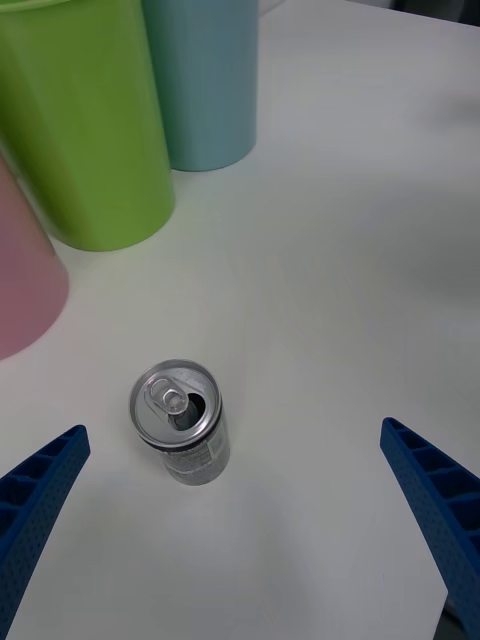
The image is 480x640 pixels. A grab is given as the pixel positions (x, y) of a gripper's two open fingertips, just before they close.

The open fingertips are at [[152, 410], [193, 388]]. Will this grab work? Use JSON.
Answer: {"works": false, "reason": "too_narrow"}

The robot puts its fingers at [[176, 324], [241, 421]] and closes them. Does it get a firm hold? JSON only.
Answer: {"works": false, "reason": "slips"}

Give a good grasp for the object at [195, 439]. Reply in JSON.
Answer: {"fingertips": [[127, 447], [236, 391]]}

